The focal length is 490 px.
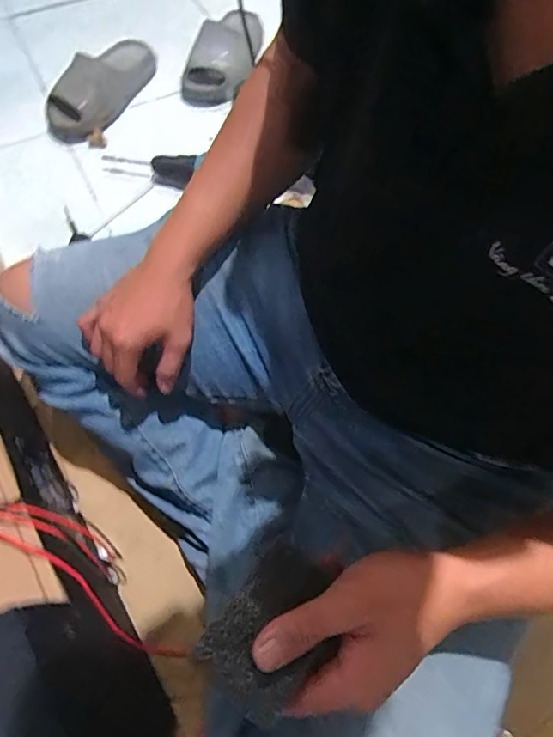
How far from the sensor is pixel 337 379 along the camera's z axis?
16.17 inches

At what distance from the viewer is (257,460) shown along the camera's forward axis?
550mm

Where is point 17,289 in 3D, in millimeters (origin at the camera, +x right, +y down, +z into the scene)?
(-291, -88, 547)

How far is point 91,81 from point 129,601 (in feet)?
3.071

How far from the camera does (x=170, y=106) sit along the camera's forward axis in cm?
111.1

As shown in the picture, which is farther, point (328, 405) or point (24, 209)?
point (24, 209)

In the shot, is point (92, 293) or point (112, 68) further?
point (112, 68)

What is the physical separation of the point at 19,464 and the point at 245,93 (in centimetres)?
44.2

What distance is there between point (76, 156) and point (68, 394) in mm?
577

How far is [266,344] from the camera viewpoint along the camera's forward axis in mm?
488

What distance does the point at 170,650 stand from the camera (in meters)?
0.562

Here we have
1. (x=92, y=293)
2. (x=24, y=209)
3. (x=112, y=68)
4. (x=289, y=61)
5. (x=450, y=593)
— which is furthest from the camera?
(x=112, y=68)

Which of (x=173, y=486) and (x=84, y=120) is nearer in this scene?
(x=173, y=486)

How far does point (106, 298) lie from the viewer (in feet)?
1.619

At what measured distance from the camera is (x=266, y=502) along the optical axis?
52.2cm

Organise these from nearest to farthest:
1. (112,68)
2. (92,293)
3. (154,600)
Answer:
(92,293) → (154,600) → (112,68)

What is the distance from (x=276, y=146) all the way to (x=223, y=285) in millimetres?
143

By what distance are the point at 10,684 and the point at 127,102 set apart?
1035 mm

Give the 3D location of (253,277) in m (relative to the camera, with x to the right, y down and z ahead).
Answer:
(-0.023, -0.094, 0.499)

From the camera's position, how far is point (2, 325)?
554 mm

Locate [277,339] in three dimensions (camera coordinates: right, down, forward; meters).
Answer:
(0.001, -0.028, 0.478)

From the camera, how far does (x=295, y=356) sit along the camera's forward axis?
18.28 inches

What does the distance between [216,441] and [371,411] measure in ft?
0.757
